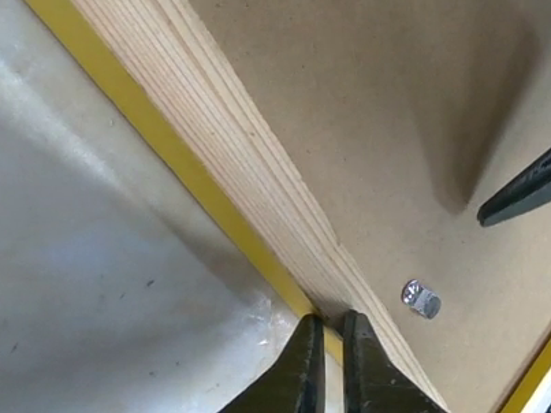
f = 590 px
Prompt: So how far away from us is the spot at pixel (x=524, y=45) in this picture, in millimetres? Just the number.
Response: 179

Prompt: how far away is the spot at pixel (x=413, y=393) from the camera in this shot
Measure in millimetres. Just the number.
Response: 89

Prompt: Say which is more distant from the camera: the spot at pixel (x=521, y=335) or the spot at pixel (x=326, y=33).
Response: spot at pixel (x=521, y=335)

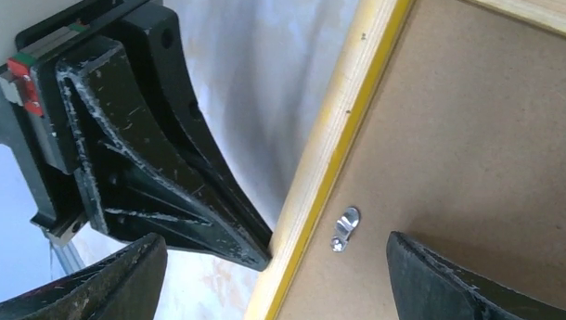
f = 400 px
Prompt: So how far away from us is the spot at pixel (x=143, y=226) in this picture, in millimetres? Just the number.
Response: 190

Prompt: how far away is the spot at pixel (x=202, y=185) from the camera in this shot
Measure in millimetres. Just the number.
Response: 173

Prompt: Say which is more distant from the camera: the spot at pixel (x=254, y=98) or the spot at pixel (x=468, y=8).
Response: spot at pixel (x=254, y=98)

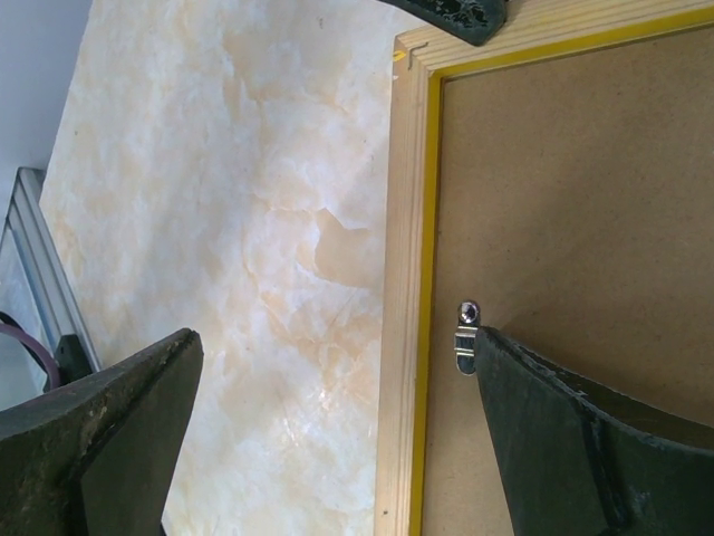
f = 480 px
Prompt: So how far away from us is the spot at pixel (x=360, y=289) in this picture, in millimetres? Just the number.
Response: 201

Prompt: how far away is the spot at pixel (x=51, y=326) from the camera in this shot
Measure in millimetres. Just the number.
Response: 434

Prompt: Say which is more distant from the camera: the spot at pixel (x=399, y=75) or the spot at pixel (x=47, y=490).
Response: spot at pixel (x=399, y=75)

